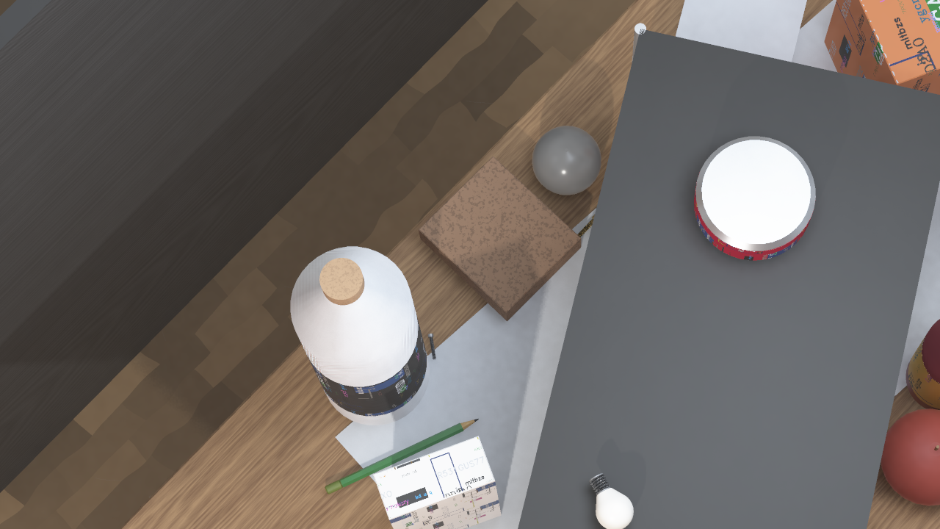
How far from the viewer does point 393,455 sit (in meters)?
1.97

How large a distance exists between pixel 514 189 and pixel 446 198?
0.07 metres

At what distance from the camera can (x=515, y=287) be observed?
6.482 ft

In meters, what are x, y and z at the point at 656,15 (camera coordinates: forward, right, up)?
(2.065, 0.157, 0.210)

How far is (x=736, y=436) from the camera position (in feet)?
5.68

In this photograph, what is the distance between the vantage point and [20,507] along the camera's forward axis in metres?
2.70

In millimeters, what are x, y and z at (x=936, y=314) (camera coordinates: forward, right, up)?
(1989, 378, -40)

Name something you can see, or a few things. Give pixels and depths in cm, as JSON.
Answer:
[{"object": "pencil", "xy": [398, 456], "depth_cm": 197.0}, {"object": "can", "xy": [754, 198], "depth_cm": 173.9}]

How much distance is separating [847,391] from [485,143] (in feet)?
3.61

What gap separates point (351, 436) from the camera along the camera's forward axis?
1.98 metres

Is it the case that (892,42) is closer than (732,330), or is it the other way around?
(732,330)

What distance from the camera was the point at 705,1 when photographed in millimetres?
2061

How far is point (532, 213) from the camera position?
1991 millimetres

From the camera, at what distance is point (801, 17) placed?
2054mm

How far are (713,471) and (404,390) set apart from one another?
28.7 centimetres

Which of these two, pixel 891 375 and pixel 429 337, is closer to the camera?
pixel 891 375

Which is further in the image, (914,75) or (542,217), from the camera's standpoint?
(542,217)

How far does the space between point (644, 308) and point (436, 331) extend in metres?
0.29
